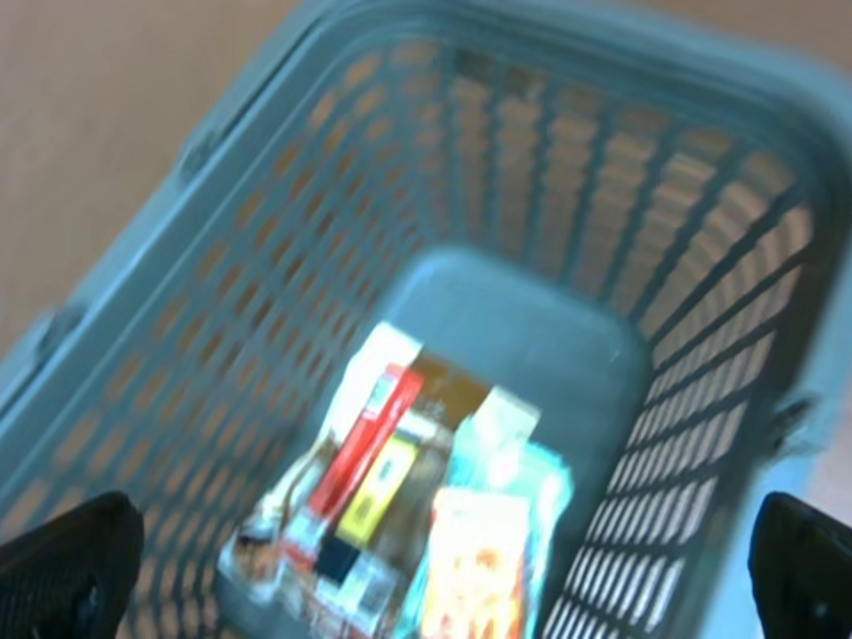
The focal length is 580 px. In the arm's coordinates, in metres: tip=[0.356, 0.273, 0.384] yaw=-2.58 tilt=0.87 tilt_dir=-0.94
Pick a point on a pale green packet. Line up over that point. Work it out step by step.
Pale green packet: at (506, 467)
Spot straight below the gripper: (468, 559)
Error right in the image ≈ 0.023 m
Error up in the image ≈ 0.052 m
Image right, in the arm's axes = (cos(yaw), sin(yaw)) = (cos(-2.58), sin(-2.58)) = (-0.846, -0.533)
Image up, in the arm's axes = (-sin(yaw), cos(yaw)) = (0.533, -0.846)
Move = error right × image right + error up × image up = 0.023 × (-0.846, -0.533) + 0.052 × (0.533, -0.846) = (0.008, -0.056) m
Goal = tip + move = (0.356, 0.273) + (0.008, -0.056) = (0.364, 0.217) m
Distance to move = √(0.008² + (-0.056)²) = 0.057 m
Lined up before the move (within 0.02 m)? 0.057 ≥ 0.02, so no
